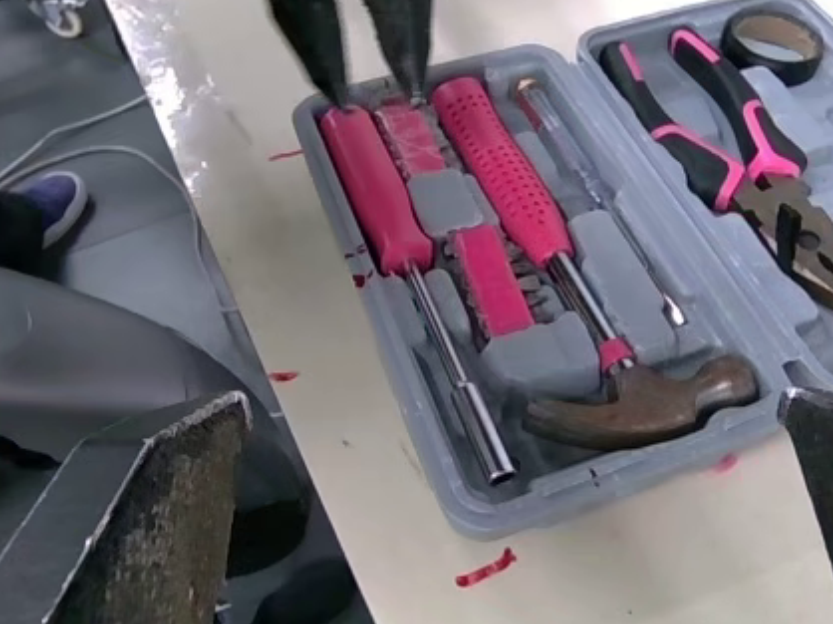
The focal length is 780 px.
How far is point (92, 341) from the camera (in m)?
0.412
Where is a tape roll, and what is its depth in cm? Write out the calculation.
Location: (774, 40)
Endpoints: (725, 25), (820, 61)
Apparent span = √((820 − 725)² + (61 − 25)²) = 102 px
Actual span ≈ 4.3 cm
Depth = focal length × actual span ÷ apparent span = 780 × 4.3 ÷ 102 = 32.9 cm
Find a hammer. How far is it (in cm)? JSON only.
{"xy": [650, 407], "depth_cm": 24.3}
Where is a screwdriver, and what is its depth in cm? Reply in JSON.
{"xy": [375, 190], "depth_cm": 28.9}
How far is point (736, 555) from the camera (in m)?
0.234
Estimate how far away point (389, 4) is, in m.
0.250
